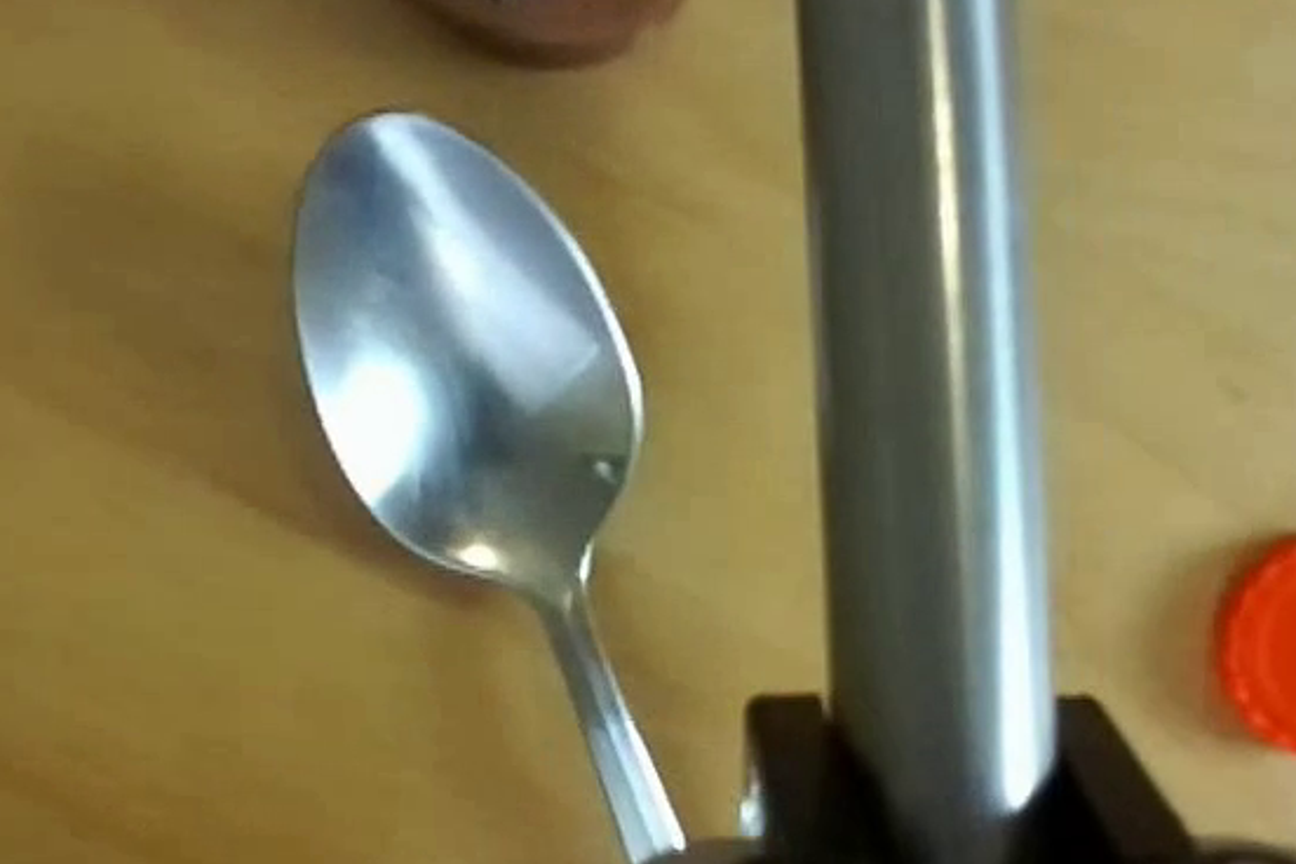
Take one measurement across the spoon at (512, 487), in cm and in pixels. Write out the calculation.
Physical size ≈ 3.7 cm
Edge pixels: (393, 538), (642, 434)
Apparent size = sqrt((642 - 393)^2 + (538 - 434)^2) = 270 px
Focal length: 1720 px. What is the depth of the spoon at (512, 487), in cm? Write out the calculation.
Depth = focal length * physical size / apparent size = 1720 * 3.7 / 270 = 23.6 cm
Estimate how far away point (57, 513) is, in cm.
23.9
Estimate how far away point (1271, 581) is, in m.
0.246
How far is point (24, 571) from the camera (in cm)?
24.0
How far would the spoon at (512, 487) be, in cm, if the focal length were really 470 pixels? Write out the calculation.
Depth = focal length * physical size / apparent size = 470 * 3.7 / 270 = 6.4 cm
